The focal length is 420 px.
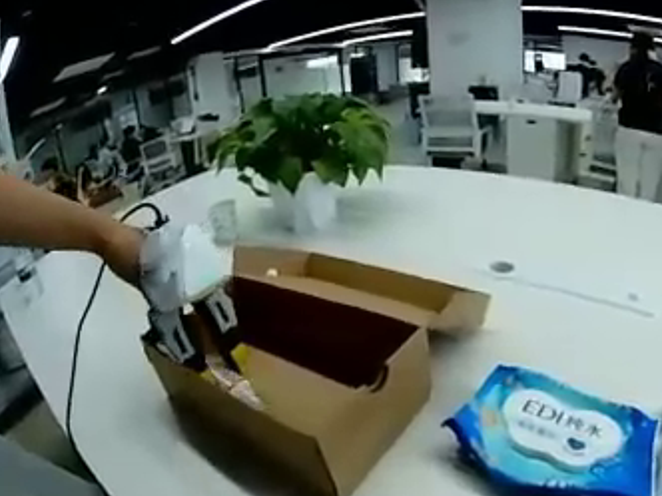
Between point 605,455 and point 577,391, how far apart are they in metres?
0.079

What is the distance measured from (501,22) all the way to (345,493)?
598.9 centimetres

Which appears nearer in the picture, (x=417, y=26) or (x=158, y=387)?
(x=158, y=387)

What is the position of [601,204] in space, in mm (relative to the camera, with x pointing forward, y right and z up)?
(880, 641, 140)

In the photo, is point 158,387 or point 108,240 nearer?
point 108,240

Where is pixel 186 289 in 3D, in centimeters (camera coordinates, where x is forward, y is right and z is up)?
(36.1, -12.9, -3.1)

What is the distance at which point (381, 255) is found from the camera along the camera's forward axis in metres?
0.737

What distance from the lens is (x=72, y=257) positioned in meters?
1.236

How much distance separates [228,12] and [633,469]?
6.391 meters

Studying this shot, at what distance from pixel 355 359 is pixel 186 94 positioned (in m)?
6.615

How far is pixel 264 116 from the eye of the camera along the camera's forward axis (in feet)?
2.591

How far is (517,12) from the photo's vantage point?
186.97 inches

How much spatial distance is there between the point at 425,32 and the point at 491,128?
2906 millimetres

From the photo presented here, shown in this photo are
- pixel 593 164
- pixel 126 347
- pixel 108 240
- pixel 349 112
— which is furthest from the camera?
pixel 593 164

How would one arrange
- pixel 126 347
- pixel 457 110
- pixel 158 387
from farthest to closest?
pixel 457 110 → pixel 126 347 → pixel 158 387

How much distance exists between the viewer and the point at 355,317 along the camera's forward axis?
421 mm

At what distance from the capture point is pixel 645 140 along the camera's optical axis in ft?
7.002

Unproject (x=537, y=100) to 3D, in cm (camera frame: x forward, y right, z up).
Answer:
(487.8, 254.2, 208.8)

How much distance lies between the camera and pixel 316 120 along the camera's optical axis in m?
0.818

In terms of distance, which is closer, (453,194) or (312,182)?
(312,182)

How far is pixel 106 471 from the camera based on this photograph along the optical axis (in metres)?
0.381

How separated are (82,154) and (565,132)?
600.3 centimetres

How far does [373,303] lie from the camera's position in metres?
0.555
